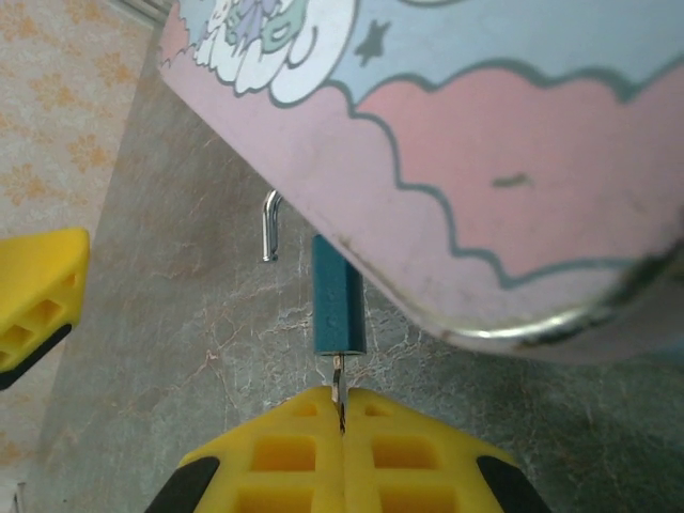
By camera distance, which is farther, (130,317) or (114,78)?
(114,78)

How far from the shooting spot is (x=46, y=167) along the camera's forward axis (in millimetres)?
588

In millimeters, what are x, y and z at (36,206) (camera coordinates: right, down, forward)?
(-433, -65, 578)

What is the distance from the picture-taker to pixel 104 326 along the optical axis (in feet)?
1.368

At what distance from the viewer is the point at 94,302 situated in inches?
18.79

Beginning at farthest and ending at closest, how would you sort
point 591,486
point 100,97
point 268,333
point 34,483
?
point 100,97
point 34,483
point 268,333
point 591,486

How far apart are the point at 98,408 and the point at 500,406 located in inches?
14.87

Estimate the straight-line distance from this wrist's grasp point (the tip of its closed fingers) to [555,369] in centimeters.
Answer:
4.8

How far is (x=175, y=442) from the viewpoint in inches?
9.12

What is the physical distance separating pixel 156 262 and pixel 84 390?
18.6 cm

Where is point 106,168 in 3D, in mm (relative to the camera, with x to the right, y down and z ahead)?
(-369, -130, 637)

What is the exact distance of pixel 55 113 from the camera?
597 mm

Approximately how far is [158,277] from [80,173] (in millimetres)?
405

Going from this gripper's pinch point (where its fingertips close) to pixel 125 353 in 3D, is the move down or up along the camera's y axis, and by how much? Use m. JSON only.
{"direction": "down", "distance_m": 0.048}

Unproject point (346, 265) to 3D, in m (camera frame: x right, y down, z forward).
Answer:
(0.000, 0.003, 0.090)

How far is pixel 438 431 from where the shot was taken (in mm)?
72

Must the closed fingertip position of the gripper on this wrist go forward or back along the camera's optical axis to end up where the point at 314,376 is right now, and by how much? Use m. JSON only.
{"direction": "forward", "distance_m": 0.064}

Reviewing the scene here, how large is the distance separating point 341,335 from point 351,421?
0.018 m

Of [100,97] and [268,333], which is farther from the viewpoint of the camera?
[100,97]

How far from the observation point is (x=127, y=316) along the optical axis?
363 millimetres

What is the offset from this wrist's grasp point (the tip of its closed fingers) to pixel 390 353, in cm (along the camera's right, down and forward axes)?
(1.4, -0.3, 4.0)

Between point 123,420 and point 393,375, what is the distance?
0.877ft

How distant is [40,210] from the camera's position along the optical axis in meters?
0.580

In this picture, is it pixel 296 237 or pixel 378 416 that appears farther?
pixel 296 237

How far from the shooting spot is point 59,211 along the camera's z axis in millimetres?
595

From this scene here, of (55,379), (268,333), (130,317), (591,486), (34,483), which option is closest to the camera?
(591,486)

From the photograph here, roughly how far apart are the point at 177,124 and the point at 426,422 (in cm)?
39.2
